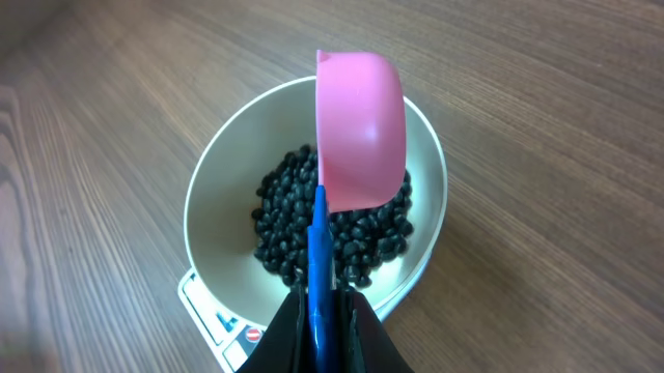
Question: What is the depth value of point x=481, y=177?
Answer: 275 mm

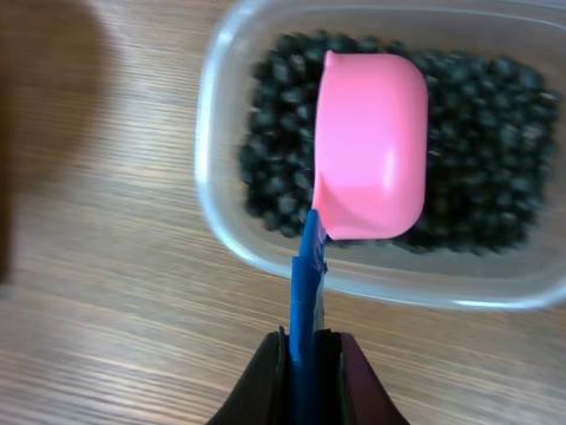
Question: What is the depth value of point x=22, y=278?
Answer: 269 mm

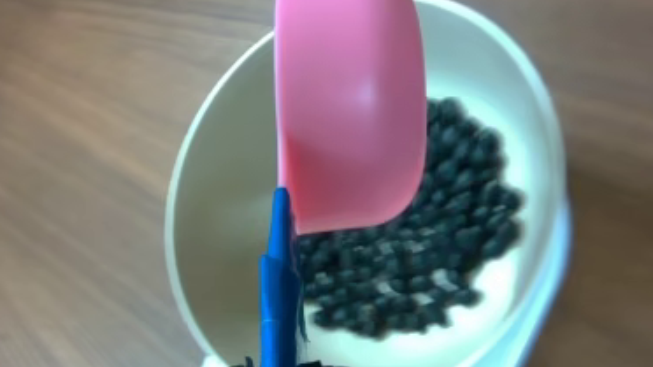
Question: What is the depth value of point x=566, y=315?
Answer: 263 mm

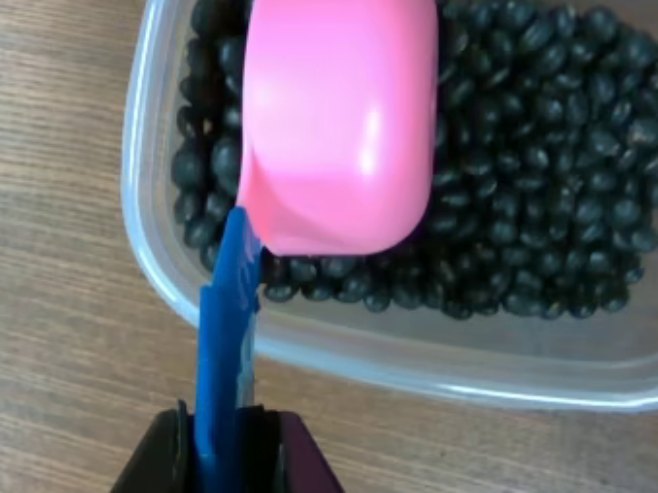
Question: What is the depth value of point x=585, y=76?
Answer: 190 mm

